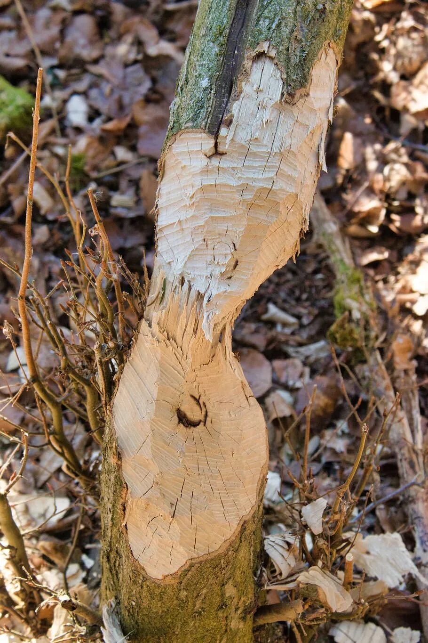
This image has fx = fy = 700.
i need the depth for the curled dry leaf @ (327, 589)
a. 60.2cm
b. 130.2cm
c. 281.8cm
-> a
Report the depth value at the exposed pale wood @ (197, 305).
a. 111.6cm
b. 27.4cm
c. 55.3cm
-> c
